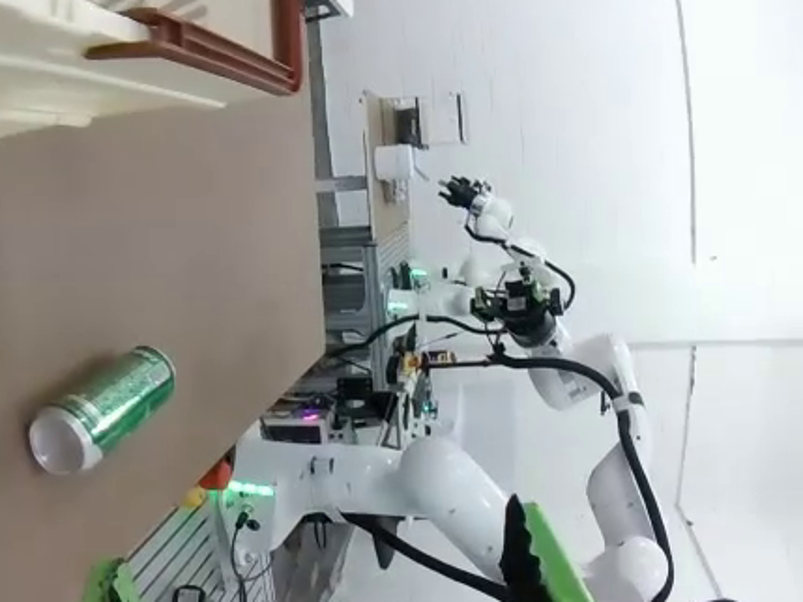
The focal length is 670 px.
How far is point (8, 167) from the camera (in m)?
0.371
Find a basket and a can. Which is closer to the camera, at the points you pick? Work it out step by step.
Basket: pixel (19, 28), depth ≈ 13.9 cm
Can: pixel (98, 406), depth ≈ 42.8 cm
Compare the depths: 13.9 < 42.8
Closer: basket
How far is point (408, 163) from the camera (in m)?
2.566
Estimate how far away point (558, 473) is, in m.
3.940
